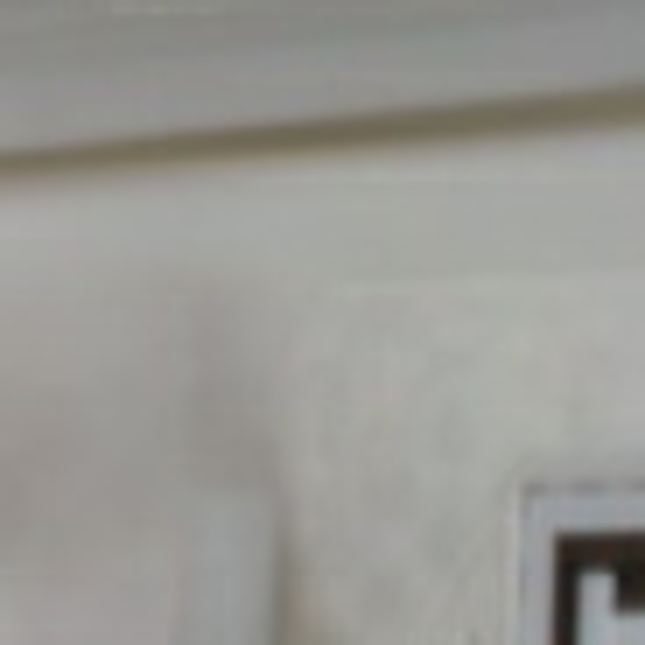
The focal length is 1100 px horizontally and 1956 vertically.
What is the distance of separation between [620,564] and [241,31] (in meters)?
0.041

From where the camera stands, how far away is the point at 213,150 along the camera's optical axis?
86 mm

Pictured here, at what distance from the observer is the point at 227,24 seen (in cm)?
8.8

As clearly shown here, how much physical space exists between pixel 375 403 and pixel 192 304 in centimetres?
1.6

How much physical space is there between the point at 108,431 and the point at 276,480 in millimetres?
14

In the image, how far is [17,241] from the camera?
0.087 metres

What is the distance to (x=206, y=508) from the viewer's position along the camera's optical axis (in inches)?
3.63

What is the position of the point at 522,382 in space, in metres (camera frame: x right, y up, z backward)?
(0.016, -0.003, -0.091)

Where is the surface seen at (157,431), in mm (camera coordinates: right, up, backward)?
(-14, -5, -92)

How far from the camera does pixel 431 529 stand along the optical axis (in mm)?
94

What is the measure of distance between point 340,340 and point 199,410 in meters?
0.012

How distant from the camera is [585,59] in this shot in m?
0.085

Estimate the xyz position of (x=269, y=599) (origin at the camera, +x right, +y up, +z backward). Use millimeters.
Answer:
(-4, -12, -87)

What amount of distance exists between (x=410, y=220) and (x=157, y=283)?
0.020 meters

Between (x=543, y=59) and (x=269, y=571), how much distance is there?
0.102 ft

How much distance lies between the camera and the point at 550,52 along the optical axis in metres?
0.085

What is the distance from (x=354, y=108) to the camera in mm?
86

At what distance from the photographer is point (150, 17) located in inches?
3.52
